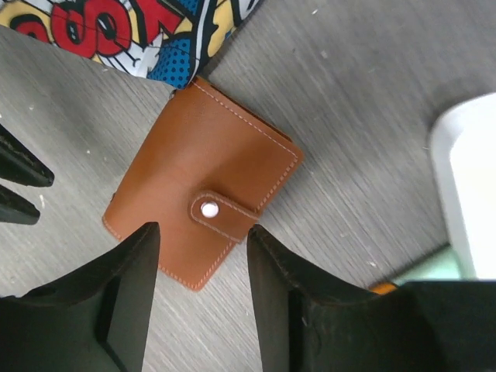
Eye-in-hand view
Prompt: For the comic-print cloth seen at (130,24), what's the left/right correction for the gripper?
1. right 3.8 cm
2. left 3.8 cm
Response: 2

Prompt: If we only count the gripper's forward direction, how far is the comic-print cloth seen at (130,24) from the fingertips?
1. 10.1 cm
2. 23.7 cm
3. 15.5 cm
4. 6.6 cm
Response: 1

